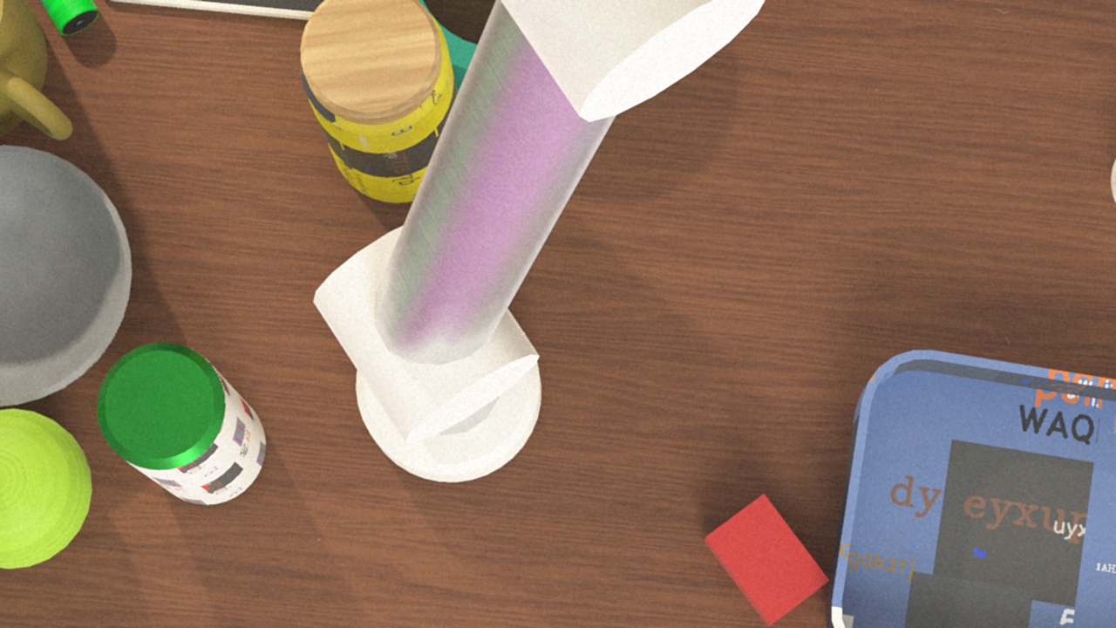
- What distance separates the can near [180, 423] from the camera?
A) 1496 millimeters
B) 1067 millimeters
- B) 1067 millimeters
- What depth does the camera see the block near [765, 560] at?
A) 10174 millimeters
B) 4941 millimeters
C) 2399 millimeters
D) 1165 millimeters
- D) 1165 millimeters
- What's the distance from my viewpoint to the jar near [378, 91]?
A) 520 millimeters
B) 1074 millimeters
- B) 1074 millimeters
- Let me check the distance from the can near [180, 423] to the spot at [246, 228].
A) 274 millimeters
B) 174 millimeters
- B) 174 millimeters
- Range to the spot at [771, 556]?
A) 1165 millimeters
B) 2221 millimeters
- A) 1165 millimeters
- I want to know how far the spot at [938, 379] is from the camera.
A) 1196 millimeters
B) 2433 millimeters
C) 588 millimeters
- A) 1196 millimeters
